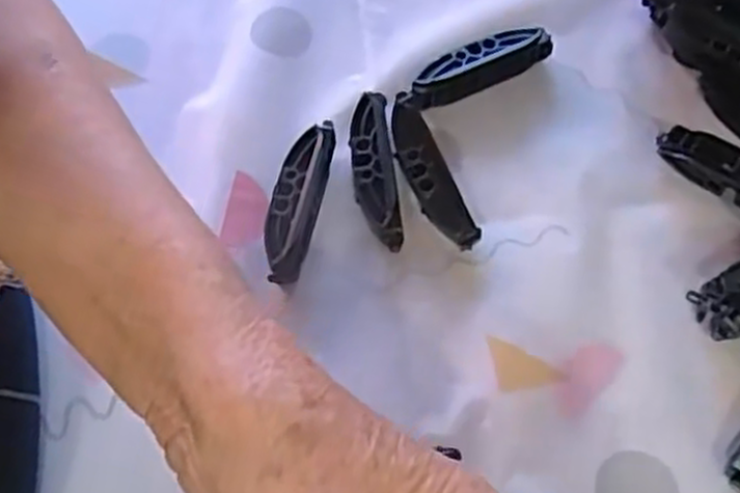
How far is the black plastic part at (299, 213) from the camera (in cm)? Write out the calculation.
Edges: (324, 121), (277, 284)
Real size ≈ 7.8 cm
Size in the image = sqrt((324 - 277)^2 + (284 - 121)^2) = 170 px
Focal length ≈ 830 px
Distance = focal length * real size / size in the image = 830 * 7.8 / 170 = 38.1 cm
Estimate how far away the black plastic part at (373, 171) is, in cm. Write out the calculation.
Edges: (372, 91), (391, 252)
Real size ≈ 7.6 cm
Size in the image = sqrt((391 - 372)^2 + (252 - 91)^2) = 162 px
Distance = focal length * real size / size in the image = 830 * 7.6 / 162 = 38.9 cm
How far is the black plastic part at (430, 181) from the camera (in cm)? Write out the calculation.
Edges: (396, 96), (470, 249)
Real size ≈ 7.9 cm
Size in the image = sqrt((470 - 396)^2 + (249 - 96)^2) = 170 px
Distance = focal length * real size / size in the image = 830 * 7.9 / 170 = 38.6 cm
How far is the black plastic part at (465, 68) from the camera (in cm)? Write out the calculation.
Edges: (397, 100), (550, 35)
Real size ≈ 8.4 cm
Size in the image = sqrt((550 - 397)^2 + (100 - 35)^2) = 166 px
Distance = focal length * real size / size in the image = 830 * 8.4 / 166 = 42.0 cm
